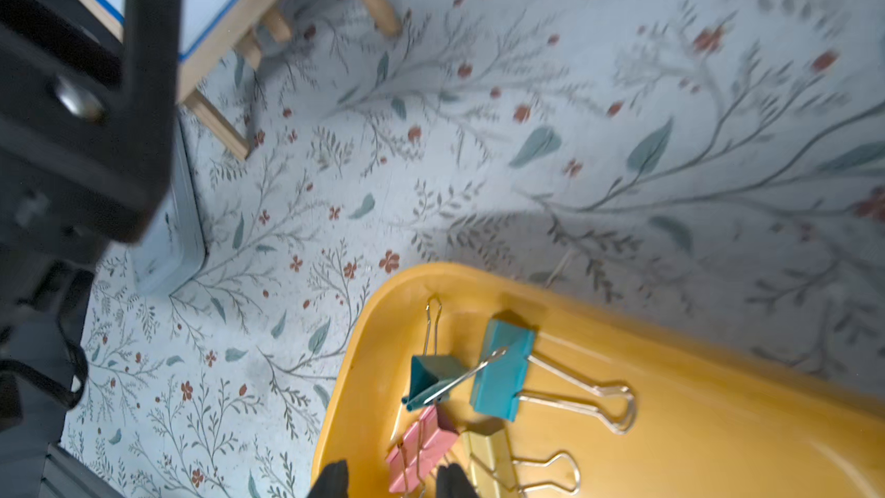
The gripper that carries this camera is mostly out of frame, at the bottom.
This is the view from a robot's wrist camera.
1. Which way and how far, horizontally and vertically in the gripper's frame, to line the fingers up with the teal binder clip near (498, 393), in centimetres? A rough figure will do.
6 cm right and 6 cm down.
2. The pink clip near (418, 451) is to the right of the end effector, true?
Yes.
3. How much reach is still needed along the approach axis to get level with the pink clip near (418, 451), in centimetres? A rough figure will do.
8 cm.
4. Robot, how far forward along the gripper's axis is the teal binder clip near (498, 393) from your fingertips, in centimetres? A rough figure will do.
9 cm.
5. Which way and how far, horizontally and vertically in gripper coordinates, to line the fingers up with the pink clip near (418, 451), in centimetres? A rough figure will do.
1 cm right and 9 cm down.
